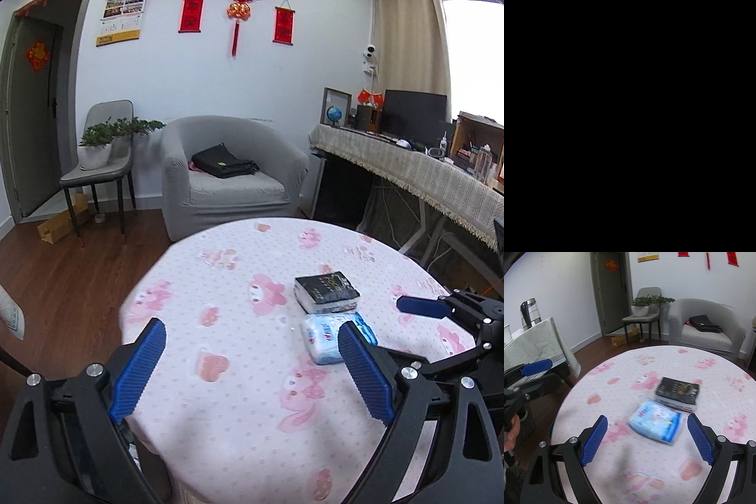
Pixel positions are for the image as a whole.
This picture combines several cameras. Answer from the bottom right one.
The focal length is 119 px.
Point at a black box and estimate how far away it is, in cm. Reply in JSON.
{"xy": [677, 393], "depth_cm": 18.9}
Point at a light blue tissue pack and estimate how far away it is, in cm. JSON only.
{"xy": [655, 422], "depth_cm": 15.9}
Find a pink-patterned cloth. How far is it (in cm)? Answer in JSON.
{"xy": [715, 368], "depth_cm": 27.5}
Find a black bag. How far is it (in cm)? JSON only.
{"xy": [703, 324], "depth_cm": 99.2}
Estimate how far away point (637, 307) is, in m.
1.190
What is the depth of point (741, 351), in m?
1.215
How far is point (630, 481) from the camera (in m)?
0.112
